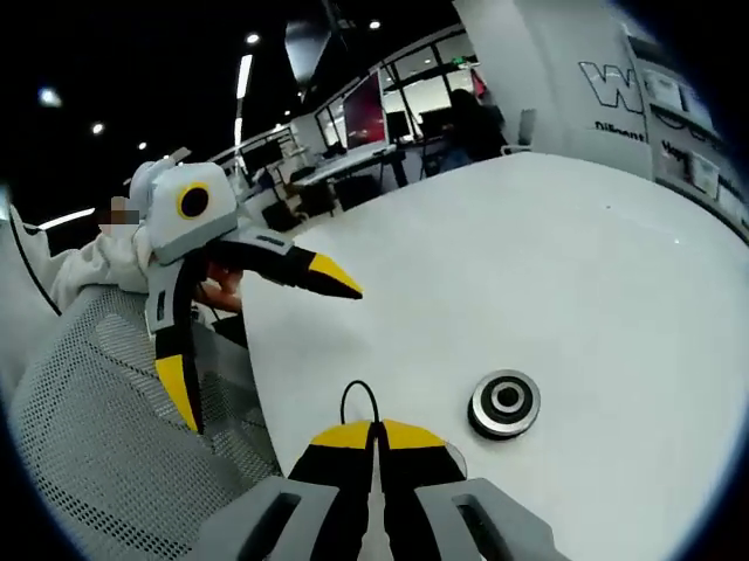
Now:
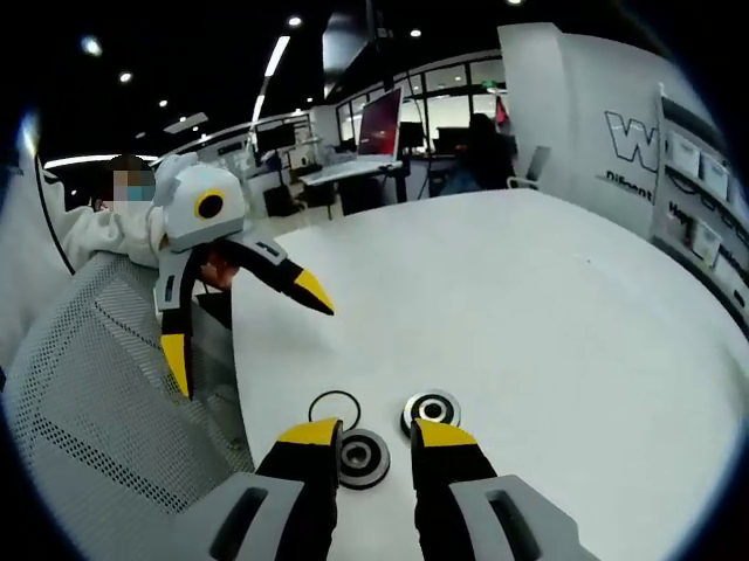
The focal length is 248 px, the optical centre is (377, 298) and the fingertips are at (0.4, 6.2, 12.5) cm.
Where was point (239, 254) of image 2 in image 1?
[238, 255]
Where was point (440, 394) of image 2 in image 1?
[512, 374]
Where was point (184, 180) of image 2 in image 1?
[161, 182]
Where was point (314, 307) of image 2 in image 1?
[337, 295]
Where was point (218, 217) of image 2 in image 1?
[206, 215]
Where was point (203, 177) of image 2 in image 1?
[182, 173]
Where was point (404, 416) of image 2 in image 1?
[475, 409]
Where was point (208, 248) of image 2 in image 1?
[204, 257]
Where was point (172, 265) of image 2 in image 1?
[162, 280]
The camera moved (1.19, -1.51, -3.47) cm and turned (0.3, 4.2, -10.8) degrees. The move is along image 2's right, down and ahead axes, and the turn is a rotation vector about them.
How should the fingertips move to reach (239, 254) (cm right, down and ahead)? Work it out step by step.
Match in image 1: (238, 255)
Lens distortion: too large to triangulate
Depth by eye ≈ 21.3 cm
Right of the camera ≈ -13.5 cm
Down from the camera ≈ -4.3 cm
From the fingertips = (right, down, depth) − fingertips = (-13.5, -4.3, 21.3) − (0.4, 6.2, 12.5) = (-13.9, -10.5, 8.8) cm
Is that point where the fingertips would close? no
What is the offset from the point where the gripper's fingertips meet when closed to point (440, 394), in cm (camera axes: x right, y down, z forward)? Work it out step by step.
Match in image 1: (512, 374)
Lens distortion: too large to triangulate
Depth by eye ≈ 17.3 cm
Right of the camera ≈ 4.8 cm
Down from the camera ≈ 7.3 cm
From the fingertips = (right, down, depth) − fingertips = (4.8, 7.3, 17.3) − (0.4, 6.2, 12.5) = (4.4, 1.1, 4.8) cm
Is that point where the fingertips would close? no
